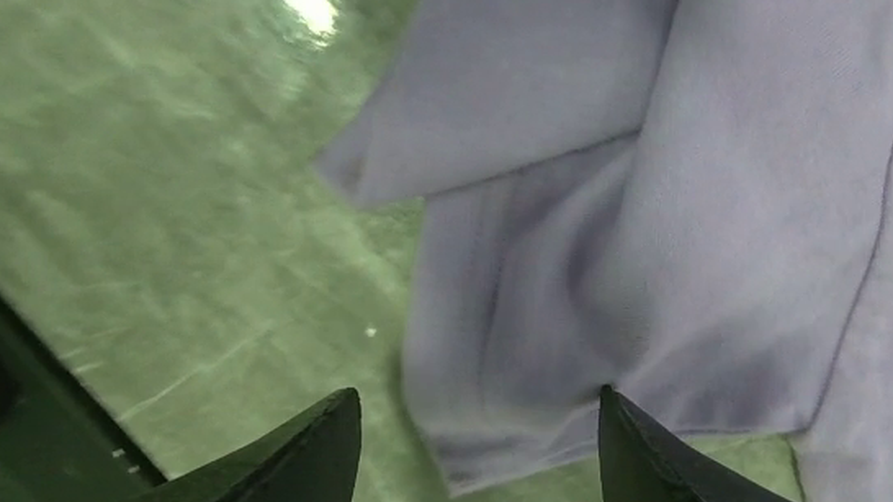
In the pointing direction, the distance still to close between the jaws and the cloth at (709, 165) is 26 mm.
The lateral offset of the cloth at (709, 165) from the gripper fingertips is 47 mm right.
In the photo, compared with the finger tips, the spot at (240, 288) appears higher.
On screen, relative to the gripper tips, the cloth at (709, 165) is higher.
